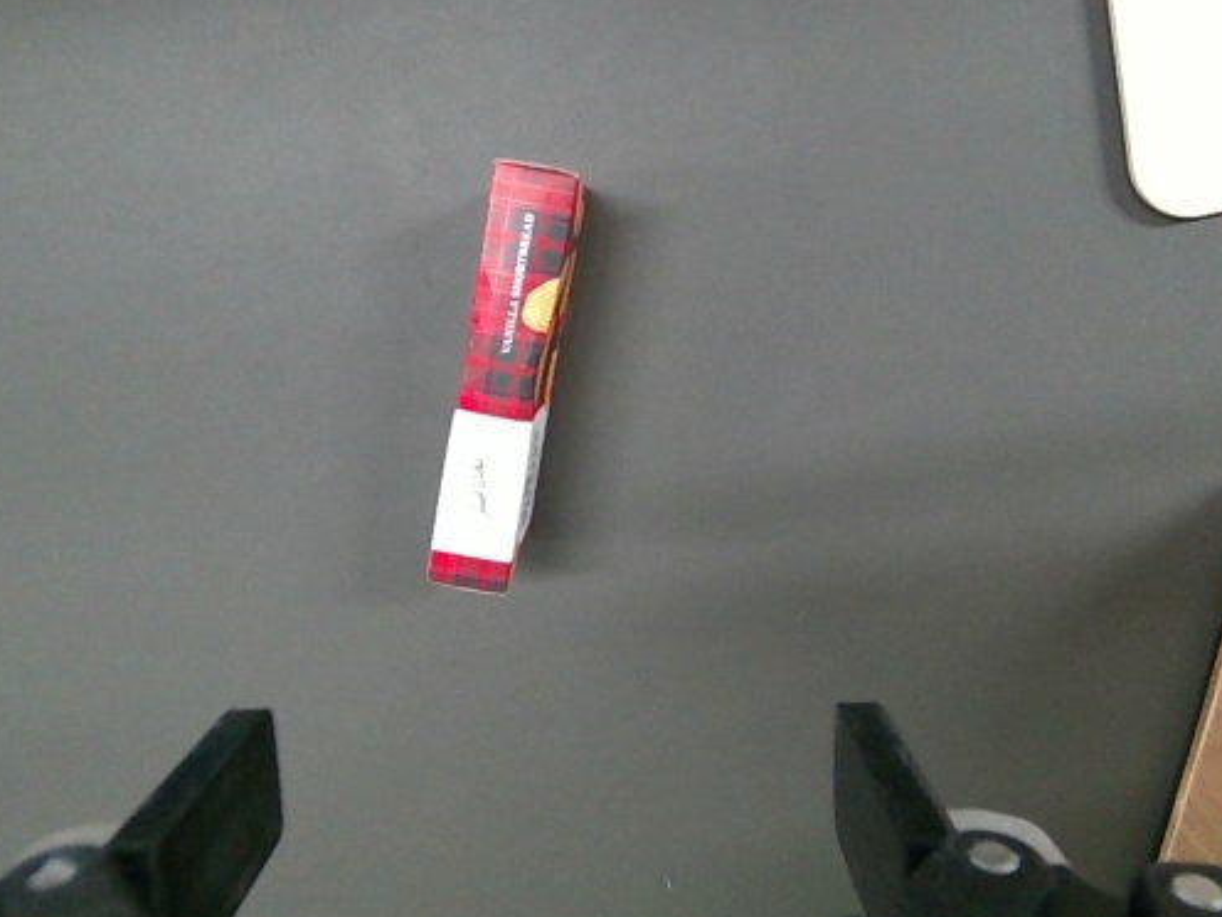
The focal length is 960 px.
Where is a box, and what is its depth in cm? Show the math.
Location: (508, 373)
Endpoints: (471, 590), (542, 167)
Span in pixels = √((542 - 471)² + (590 - 167)²) = 429 px
Real span ≈ 21.2 cm
Depth = focal length × real span / span in pixels = 960 × 21.2 / 429 = 47.4 cm
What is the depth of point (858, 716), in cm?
14.7
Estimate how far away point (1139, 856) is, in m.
0.61
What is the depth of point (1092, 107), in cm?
54.0
